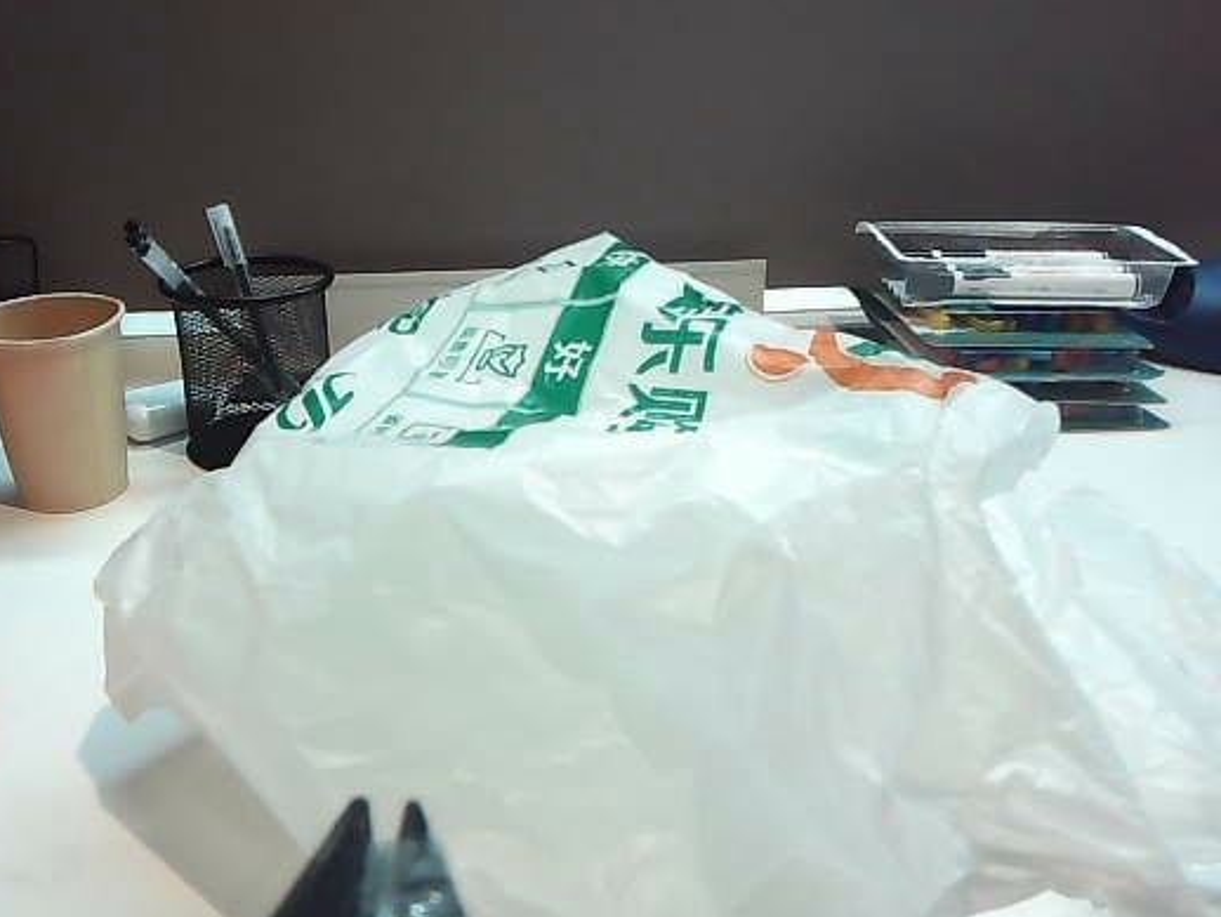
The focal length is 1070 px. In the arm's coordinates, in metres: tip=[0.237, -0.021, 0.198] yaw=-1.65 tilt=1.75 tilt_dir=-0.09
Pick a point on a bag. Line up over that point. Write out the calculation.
Bag: pixel (703, 599)
Going straight down, the gripper lands: below the picture
Error right in the picture ≈ 0.058 m
Error up in the picture ≈ 0.153 m
Picture right, in the arm's axes = (cos(yaw), sin(yaw)) = (cos(-1.65), sin(-1.65)) = (-0.079, -0.997)
Picture up, in the arm's axes = (-sin(yaw), cos(yaw)) = (0.997, -0.079)
Move = error right × picture right + error up × picture up = 0.058 × (-0.079, -0.997) + 0.153 × (0.997, -0.079) = (0.148, -0.070) m
Target = tip + move = (0.237, -0.021) + (0.148, -0.070) = (0.385, -0.091) m
Length of the move = √(0.148² + (-0.070)²) = 0.164 m
Lined up before moving (within 0.02 m)? 0.164 ≥ 0.02, so no
